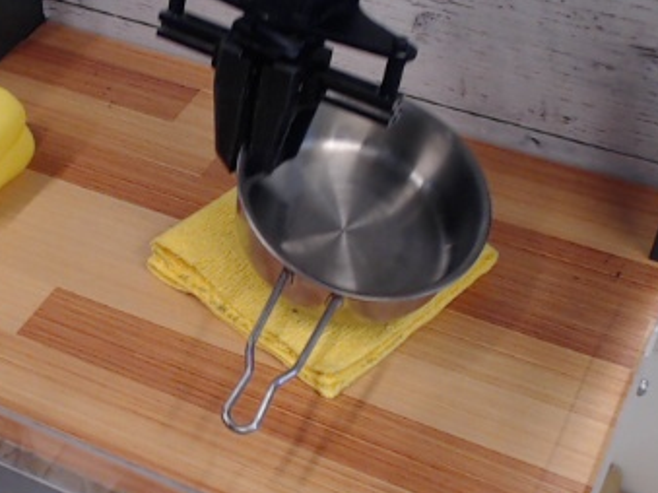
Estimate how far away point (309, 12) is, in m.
0.413
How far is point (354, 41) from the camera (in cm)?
41.0
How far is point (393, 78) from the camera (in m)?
0.414
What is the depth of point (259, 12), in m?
0.420
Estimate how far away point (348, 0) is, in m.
0.437
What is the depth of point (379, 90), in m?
0.418
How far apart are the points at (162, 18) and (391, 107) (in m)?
0.099
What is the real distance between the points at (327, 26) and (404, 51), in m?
0.029
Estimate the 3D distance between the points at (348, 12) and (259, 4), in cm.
3.3
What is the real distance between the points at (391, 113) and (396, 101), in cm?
0.5
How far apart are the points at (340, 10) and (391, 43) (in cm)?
3.0
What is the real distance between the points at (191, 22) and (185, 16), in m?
0.006
